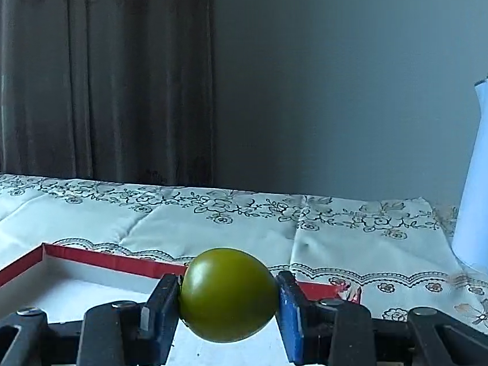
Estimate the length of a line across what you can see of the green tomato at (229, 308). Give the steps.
Actual size ≈ 2.9 cm
Edges: (229, 248), (229, 342)
Size in pixels = 342 - 248 = 94 px
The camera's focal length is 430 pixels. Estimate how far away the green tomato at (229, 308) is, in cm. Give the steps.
Depth = focal length · actual size / size in pixels = 430 · 2.9 / 94 = 13.3 cm
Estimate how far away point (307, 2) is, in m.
1.168
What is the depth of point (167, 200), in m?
0.656
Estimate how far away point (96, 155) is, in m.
1.088
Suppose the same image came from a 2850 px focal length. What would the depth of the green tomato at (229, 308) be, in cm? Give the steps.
Depth = focal length · actual size / size in pixels = 2850 · 2.9 / 94 = 87.9 cm
